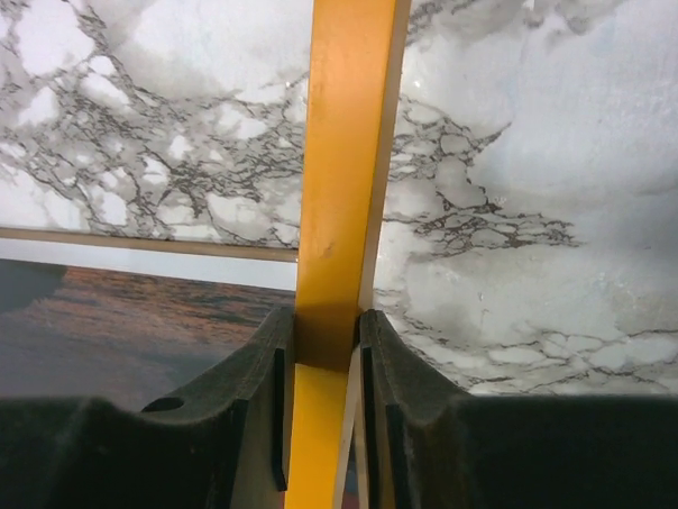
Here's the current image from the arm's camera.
**Question:** If I'm looking through this camera, how far away is the spot at pixel (248,217)?
**Answer:** The camera is 23.8 centimeters from the spot at pixel (248,217).

**Question:** Can you tell how far the spot at pixel (235,355) is from the camera?
**Answer:** Roughly 10.0 centimeters.

**Question:** depth of the spot at pixel (165,184)
**Answer:** The spot at pixel (165,184) sits about 25.2 centimeters away.

**Question:** Distance of the spot at pixel (539,318) from the lens?
**Answer:** Its depth is about 19.8 centimeters.

**Question:** i need the depth for the spot at pixel (287,441)
**Answer:** About 11.4 centimeters from the camera.

**Question:** how far is it the spot at pixel (448,290) to the spot at pixel (207,66)
**Answer:** approx 16.1 centimeters

**Question:** What's the camera's distance to the spot at pixel (448,290)?
**Answer:** It's 20.9 centimeters away.

